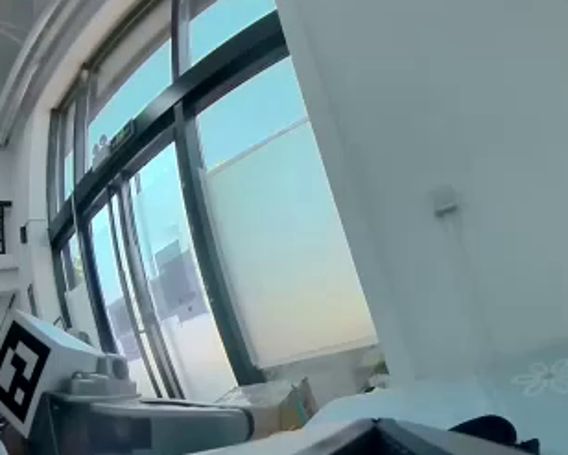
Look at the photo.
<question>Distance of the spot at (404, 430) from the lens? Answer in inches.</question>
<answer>roughly 2.9 inches</answer>
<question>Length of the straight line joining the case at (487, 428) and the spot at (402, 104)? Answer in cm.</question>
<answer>roughly 101.9 centimeters</answer>
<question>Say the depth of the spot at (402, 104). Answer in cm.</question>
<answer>roughly 93.4 centimeters</answer>
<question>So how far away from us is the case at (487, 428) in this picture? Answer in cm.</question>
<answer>roughly 24.7 centimeters</answer>
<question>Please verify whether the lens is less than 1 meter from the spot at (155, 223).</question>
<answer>no</answer>
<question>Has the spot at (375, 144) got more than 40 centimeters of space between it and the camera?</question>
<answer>yes</answer>
